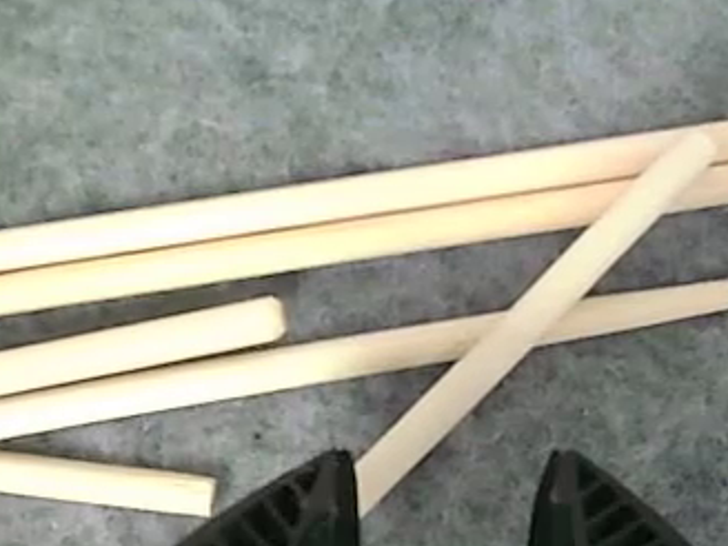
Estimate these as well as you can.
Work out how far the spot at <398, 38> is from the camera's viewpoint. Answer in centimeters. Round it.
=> Approximately 14 cm
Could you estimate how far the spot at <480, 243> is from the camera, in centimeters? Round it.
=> Approximately 14 cm
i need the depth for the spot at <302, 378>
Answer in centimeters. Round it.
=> Approximately 14 cm
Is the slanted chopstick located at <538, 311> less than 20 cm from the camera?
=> Yes
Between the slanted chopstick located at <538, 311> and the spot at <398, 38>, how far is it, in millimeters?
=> Approximately 44 mm
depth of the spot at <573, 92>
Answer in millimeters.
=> Approximately 141 mm
